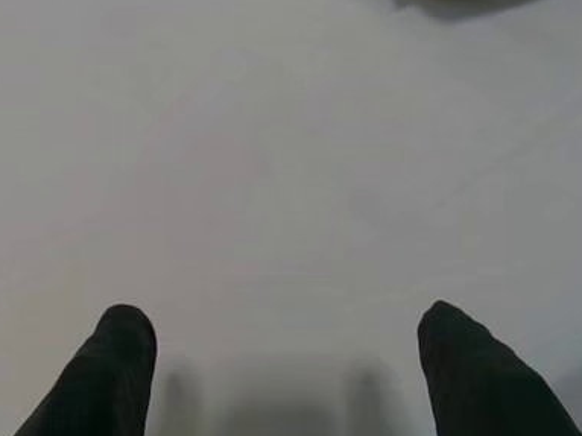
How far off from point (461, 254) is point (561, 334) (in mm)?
38

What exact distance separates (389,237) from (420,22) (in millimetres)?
87

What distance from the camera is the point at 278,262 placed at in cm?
20.5

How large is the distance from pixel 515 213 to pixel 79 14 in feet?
0.614

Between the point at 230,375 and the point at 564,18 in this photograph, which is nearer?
the point at 230,375

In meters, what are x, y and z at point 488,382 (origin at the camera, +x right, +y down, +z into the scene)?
(0.025, 0.021, 0.081)

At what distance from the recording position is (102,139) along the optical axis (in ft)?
0.746

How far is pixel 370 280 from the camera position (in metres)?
0.201

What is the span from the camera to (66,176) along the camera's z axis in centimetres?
22.3

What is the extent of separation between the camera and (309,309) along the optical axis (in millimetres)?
199

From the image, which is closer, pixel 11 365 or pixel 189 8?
pixel 11 365

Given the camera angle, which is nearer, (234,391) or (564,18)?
(234,391)

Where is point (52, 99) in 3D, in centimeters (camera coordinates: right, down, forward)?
(-9.4, -4.7, 23.7)

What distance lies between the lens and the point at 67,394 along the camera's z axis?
7.5 centimetres

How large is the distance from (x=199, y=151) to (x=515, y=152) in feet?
0.356

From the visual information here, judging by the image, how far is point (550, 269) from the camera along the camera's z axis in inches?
7.86

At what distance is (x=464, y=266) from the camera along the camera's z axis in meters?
0.201

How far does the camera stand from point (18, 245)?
0.215 metres

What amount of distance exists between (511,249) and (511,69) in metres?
0.069

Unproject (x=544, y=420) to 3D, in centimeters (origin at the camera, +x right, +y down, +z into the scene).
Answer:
(2.9, 2.4, 7.4)

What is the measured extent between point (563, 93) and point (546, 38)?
0.077 ft
